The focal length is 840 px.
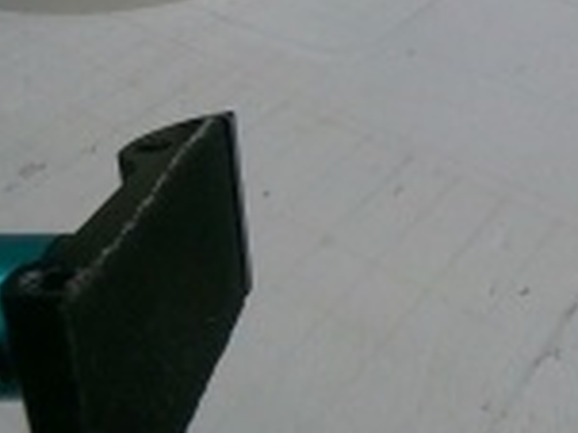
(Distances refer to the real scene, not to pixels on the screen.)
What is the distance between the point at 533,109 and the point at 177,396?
0.819ft

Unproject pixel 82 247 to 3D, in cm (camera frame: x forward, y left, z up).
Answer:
(7.7, 1.7, -0.2)

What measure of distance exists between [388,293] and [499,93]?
4.31 inches

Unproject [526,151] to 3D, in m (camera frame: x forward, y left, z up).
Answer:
(0.291, -0.086, 0.023)

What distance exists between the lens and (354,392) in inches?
9.05

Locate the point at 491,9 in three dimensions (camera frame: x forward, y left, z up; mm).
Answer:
(362, -91, 93)

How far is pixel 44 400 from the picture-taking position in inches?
2.87

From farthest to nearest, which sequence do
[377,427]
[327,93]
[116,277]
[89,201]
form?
[327,93]
[89,201]
[377,427]
[116,277]

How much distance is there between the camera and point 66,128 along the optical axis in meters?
0.33

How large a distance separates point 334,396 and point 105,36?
209mm

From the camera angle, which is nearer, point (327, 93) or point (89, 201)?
point (89, 201)

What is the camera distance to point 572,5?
360 millimetres

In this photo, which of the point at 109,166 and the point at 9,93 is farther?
the point at 9,93

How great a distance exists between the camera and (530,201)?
273mm

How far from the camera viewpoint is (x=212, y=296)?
3.82 inches

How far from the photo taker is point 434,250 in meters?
0.26

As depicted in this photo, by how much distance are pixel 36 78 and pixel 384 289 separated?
0.587 feet

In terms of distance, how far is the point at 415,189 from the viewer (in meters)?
0.28

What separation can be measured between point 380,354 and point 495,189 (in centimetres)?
7.7

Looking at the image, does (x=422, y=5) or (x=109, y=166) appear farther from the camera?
(x=422, y=5)

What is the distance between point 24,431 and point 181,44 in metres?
0.18

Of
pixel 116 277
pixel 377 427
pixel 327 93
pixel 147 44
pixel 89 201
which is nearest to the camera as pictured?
pixel 116 277

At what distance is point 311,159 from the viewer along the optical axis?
0.984ft
